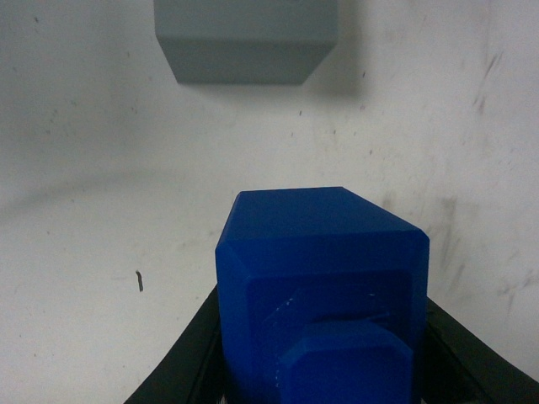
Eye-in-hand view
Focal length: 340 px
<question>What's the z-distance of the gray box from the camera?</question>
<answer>approximately 16.2 centimeters</answer>
